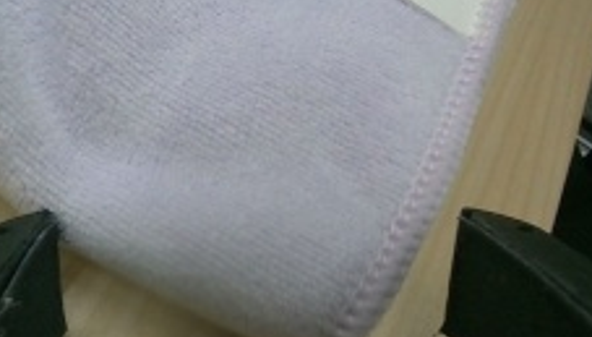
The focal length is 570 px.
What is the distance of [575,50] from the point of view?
212 mm

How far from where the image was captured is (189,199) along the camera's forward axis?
10.7 centimetres

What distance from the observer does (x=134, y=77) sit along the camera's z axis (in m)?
0.100

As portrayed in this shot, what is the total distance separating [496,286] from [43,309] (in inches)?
2.66

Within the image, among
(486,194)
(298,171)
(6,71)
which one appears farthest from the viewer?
(486,194)

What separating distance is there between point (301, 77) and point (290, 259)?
0.114ft

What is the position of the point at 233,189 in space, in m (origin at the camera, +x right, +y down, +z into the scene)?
(-0.012, 0.004, 0.110)

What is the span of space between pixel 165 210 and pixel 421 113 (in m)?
0.057

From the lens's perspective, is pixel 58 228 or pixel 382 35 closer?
pixel 58 228

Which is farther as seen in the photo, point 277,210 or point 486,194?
point 486,194

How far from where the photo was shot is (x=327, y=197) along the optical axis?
0.373 feet

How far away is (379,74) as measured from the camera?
0.122 metres

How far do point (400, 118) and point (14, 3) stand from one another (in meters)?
0.077

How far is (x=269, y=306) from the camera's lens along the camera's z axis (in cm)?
10.5

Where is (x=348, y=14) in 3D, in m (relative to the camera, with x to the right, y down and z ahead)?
(0.010, -0.033, 0.128)

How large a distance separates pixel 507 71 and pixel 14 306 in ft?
0.547

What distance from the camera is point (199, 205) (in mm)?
107

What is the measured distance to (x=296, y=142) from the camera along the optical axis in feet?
0.336

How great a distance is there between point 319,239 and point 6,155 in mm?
59

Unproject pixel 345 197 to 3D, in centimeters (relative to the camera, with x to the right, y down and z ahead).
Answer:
(0.9, 0.6, 11.3)

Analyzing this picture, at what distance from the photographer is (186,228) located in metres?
0.104

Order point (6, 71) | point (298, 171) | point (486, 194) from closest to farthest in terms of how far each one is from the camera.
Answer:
1. point (6, 71)
2. point (298, 171)
3. point (486, 194)

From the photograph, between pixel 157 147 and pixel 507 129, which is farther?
pixel 507 129
